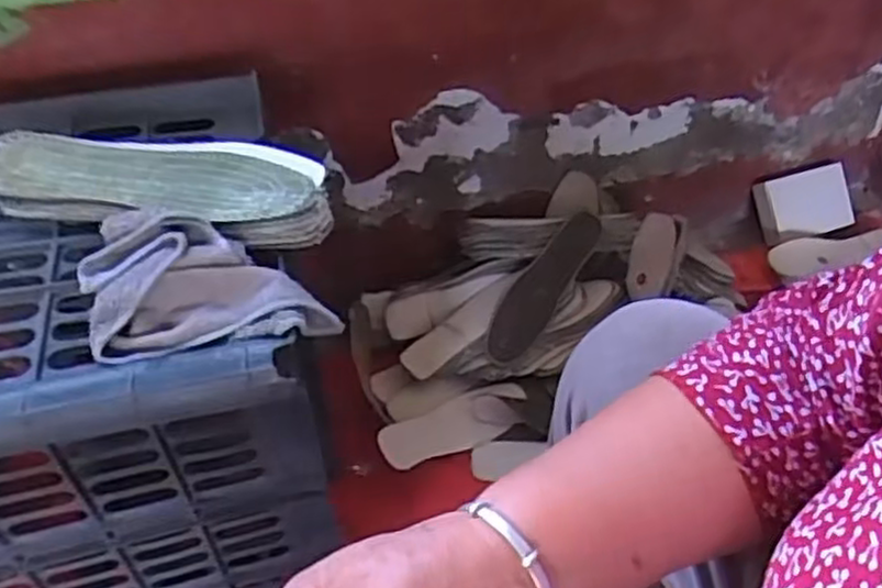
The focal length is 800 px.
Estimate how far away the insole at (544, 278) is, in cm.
101.4
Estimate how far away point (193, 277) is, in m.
0.45
